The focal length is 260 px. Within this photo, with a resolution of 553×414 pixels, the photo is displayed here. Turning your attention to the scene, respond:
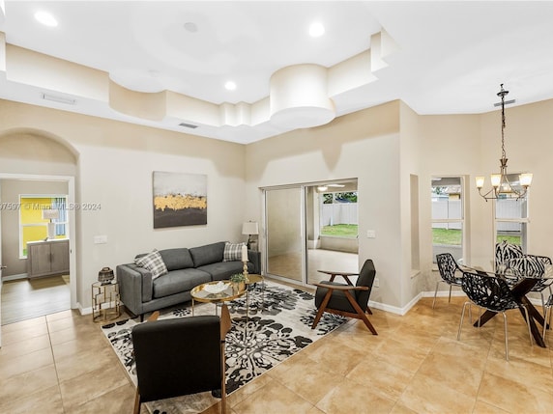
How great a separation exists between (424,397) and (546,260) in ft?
10.1

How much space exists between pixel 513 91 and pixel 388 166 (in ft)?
6.37

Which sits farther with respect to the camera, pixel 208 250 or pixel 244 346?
pixel 208 250

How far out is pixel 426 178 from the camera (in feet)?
14.7

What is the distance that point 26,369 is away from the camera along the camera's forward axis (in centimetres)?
276

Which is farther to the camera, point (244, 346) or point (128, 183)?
point (128, 183)

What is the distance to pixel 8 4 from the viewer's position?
7.95 ft

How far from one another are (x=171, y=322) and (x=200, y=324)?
0.20 meters

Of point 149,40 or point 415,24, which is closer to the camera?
point 415,24

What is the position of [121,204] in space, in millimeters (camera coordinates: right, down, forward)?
(-2606, -49, 4559)

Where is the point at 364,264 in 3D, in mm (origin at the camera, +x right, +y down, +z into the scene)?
(1234, 804, 3607)

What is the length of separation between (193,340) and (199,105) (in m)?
3.92

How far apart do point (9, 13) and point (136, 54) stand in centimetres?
105

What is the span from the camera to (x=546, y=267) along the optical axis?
3.20 m

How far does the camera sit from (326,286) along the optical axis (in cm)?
331

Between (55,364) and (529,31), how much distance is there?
18.4ft

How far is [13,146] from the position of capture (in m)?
3.96

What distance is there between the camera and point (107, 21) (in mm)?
2655

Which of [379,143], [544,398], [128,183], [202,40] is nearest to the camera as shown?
[544,398]

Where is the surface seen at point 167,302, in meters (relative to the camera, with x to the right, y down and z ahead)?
(-1.58, 1.41, 3.94)

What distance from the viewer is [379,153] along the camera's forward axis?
3937mm

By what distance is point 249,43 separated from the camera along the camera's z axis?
2.95 m

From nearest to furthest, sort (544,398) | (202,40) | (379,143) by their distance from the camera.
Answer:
(544,398), (202,40), (379,143)
